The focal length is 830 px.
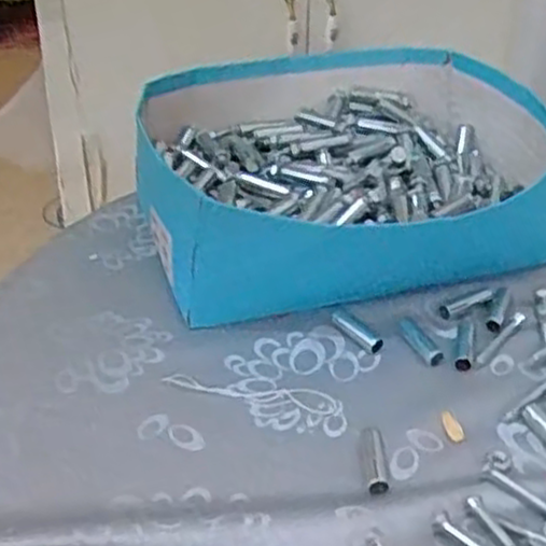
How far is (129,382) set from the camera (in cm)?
50.6

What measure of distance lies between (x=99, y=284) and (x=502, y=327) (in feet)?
0.904

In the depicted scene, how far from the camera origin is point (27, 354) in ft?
1.722

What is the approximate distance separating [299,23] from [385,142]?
2.275 ft

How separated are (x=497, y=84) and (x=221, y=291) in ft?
1.066

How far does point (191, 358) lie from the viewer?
52.0 cm

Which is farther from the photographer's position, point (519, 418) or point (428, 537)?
point (519, 418)

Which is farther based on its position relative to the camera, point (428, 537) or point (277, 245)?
point (277, 245)

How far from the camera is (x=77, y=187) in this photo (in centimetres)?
140.7

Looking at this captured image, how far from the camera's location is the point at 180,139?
0.653 metres

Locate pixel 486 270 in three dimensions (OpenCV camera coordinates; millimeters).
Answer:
(149, -1, 578)

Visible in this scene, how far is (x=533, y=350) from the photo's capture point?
0.524 meters

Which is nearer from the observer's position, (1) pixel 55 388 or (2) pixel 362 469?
(2) pixel 362 469

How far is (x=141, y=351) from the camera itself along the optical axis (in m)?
0.528

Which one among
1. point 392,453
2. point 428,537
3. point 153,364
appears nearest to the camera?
point 428,537

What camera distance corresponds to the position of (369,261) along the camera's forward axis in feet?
1.731

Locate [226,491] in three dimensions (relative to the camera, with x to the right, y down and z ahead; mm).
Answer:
(-24, 114, 434)

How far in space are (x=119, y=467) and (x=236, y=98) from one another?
0.335 metres

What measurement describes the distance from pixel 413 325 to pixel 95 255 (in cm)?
23.5

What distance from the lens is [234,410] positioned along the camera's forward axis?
0.485m

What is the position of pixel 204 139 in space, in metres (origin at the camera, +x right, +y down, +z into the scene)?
(-0.055, -0.107, 0.668)

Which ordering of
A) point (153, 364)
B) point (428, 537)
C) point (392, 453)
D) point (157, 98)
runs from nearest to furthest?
point (428, 537)
point (392, 453)
point (153, 364)
point (157, 98)

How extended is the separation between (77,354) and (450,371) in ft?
0.762
